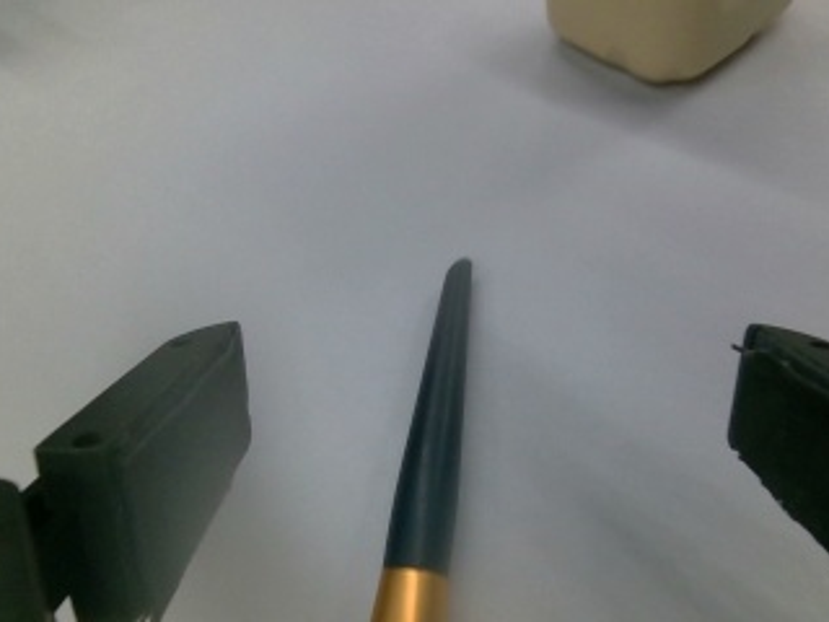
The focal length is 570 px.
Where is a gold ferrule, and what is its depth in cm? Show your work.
Pixel: (413, 594)
Edges: (379, 594), (446, 594)
Size in pixels = 446 − 379 = 67 px
Real size ≈ 1.6 cm
Depth = focal length × real size ÷ size in pixels = 570 × 1.6 ÷ 67 = 13.6 cm
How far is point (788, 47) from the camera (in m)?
0.227
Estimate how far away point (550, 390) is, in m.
0.169
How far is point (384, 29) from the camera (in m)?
0.291
